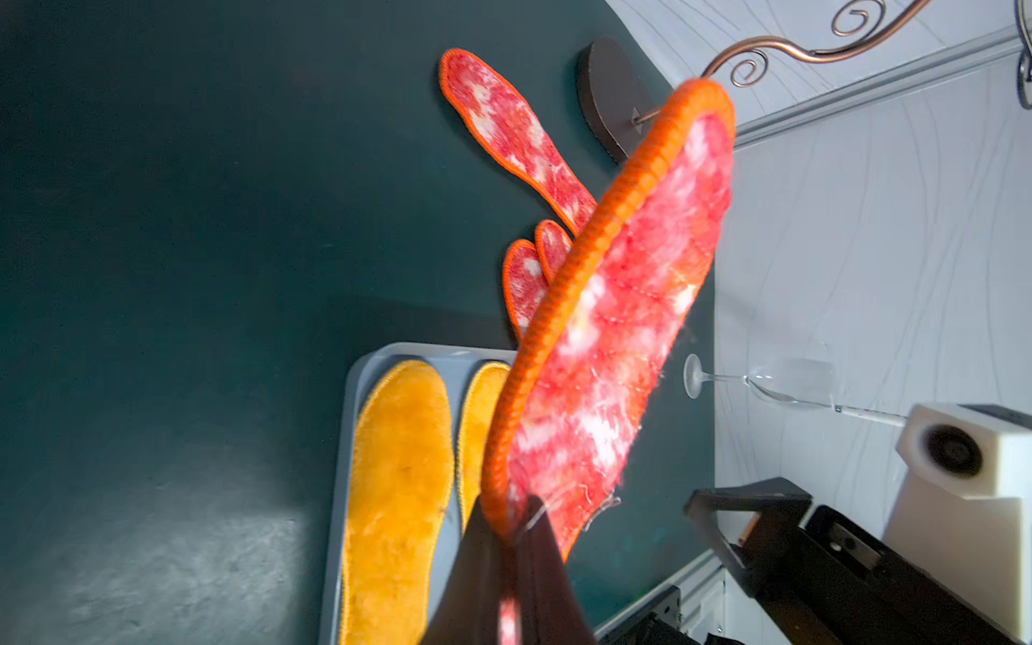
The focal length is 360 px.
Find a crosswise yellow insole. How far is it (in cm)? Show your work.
Position in the image: (403, 460)
Edge pixels: (348, 499), (445, 509)
Apparent span = sqrt((445 - 348)**2 + (509 - 499)**2) = 98 px
Physical span ~ 6.7 cm
Depth = focal length * physical span / apparent span = 360 * 6.7 / 98 = 24.6 cm
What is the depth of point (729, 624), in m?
0.647
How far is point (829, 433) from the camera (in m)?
0.582
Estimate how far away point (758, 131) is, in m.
0.699
